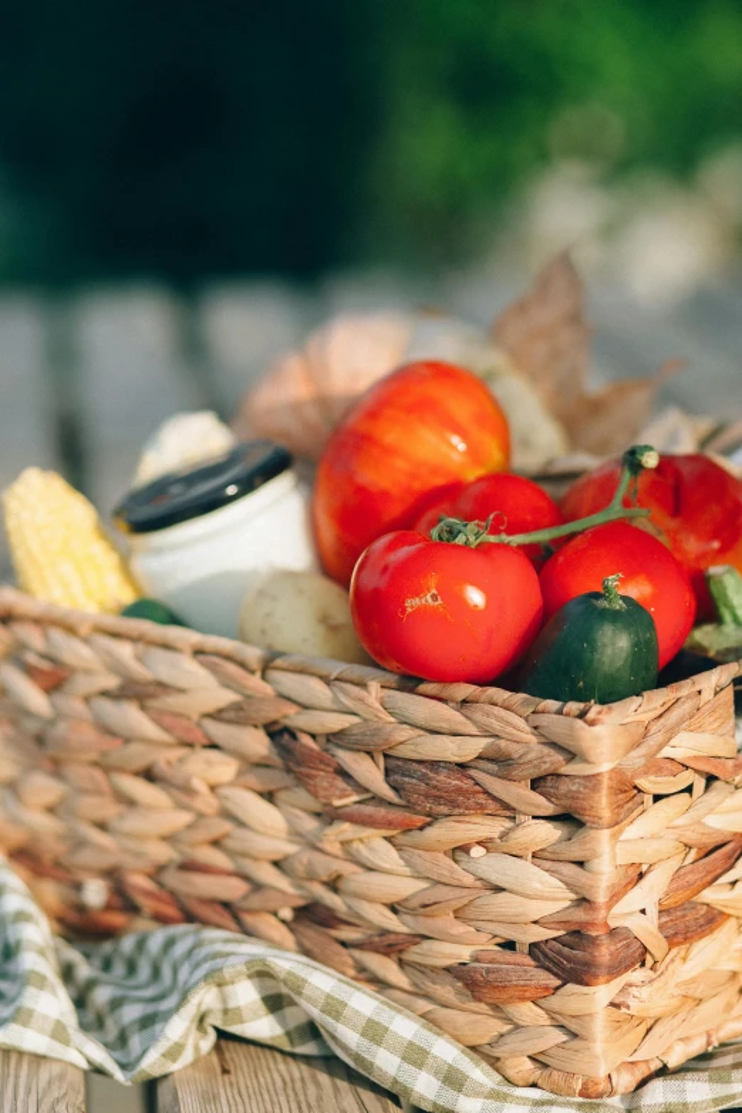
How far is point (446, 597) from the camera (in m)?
0.916
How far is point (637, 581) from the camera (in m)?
0.938
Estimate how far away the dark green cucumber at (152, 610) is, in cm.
104.5
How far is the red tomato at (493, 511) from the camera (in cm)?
97.6
